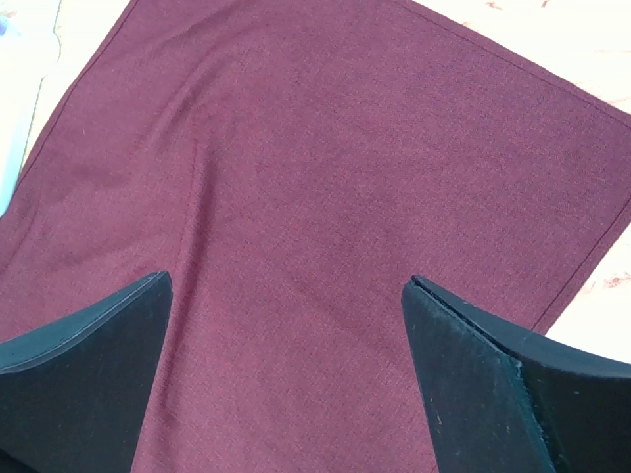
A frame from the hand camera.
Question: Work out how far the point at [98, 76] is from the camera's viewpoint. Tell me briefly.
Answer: The point at [98, 76] sits 16.2 inches from the camera.

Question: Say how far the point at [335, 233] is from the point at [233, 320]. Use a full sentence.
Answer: The Euclidean distance from the point at [335, 233] to the point at [233, 320] measures 4.4 inches.

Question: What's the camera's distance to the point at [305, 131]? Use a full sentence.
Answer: The distance from the camera to the point at [305, 131] comes out to 14.5 inches.

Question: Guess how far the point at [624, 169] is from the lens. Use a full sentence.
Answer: The estimated depth of the point at [624, 169] from the camera is 12.9 inches.

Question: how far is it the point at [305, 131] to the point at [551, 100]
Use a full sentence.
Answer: As the crow flies, the point at [305, 131] to the point at [551, 100] is 7.7 inches.

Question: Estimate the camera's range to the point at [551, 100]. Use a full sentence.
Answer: The camera sees the point at [551, 100] at a depth of 13.5 inches.

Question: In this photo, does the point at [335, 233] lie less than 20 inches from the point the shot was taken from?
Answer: Yes

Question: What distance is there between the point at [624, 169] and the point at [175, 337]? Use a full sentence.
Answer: From the point at [624, 169] to the point at [175, 337] it is 14.9 inches.

